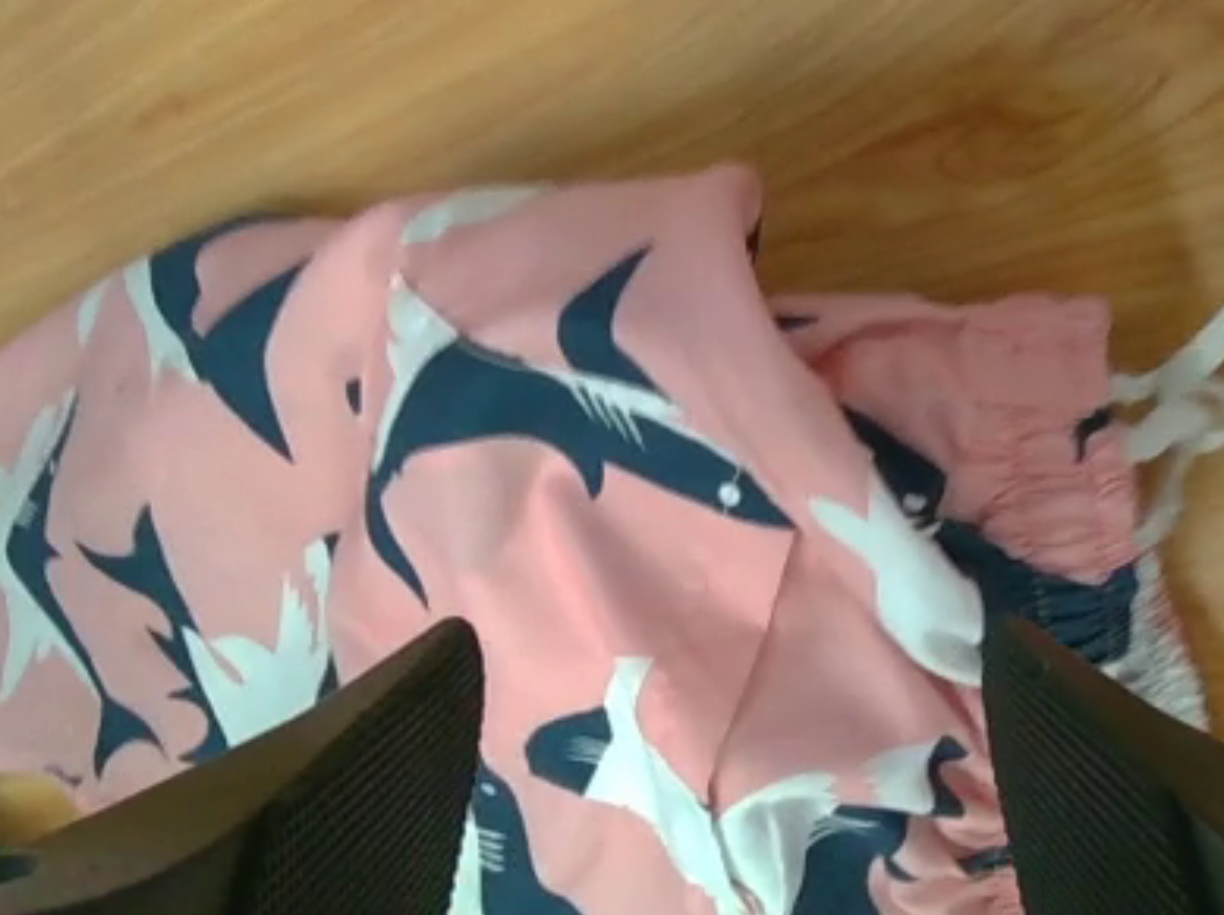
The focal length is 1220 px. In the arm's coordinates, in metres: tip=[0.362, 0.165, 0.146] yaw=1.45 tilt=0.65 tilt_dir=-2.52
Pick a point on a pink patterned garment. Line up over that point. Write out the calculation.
Pink patterned garment: pixel (725, 517)
Going straight down, the gripper lands at: (850, 536)
Error right in the image ≈ -0.025 m
Error up in the image ≈ -0.006 m
Image right, in the arm's axes = (cos(yaw), sin(yaw)) = (cos(1.45), sin(1.45)) = (0.121, 0.993)
Image up, in the arm's axes = (-sin(yaw), cos(yaw)) = (-0.993, 0.121)
Move = error right * image right + error up * image up = -0.025 * (0.121, 0.993) + (-0.006) * (-0.993, 0.121) = (0.003, -0.026) m
Goal = tip + move = (0.362, 0.165) + (0.003, -0.026) = (0.365, 0.139) m
Distance to move = sqrt(0.003^2 + (-0.026)^2) = 0.026 m
Lined up before moving (within 0.02 m)? 0.026 >= 0.02, so no
